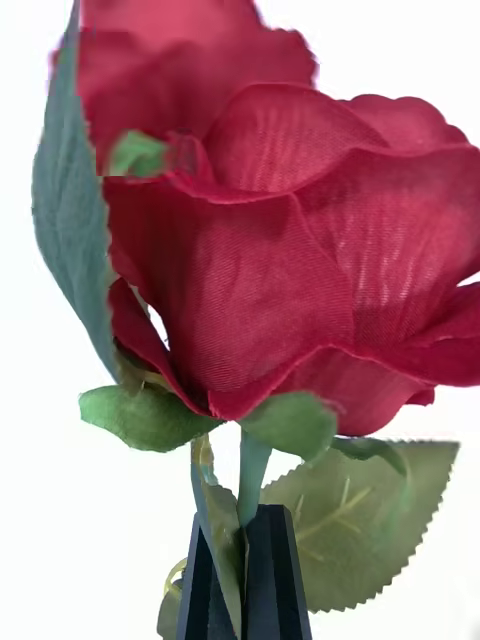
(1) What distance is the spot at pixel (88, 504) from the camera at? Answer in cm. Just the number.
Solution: 23.1
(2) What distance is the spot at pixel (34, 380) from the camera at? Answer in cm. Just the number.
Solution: 22.8
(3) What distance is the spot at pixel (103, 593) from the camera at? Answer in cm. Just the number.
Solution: 23.5
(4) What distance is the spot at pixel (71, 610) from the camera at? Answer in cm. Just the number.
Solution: 23.7
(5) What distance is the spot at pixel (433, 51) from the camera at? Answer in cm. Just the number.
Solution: 20.1
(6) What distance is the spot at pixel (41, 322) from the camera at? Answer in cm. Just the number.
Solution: 22.5
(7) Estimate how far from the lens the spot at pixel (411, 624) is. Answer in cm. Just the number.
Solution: 22.5
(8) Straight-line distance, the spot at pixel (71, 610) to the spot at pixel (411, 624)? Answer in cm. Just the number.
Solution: 20.2
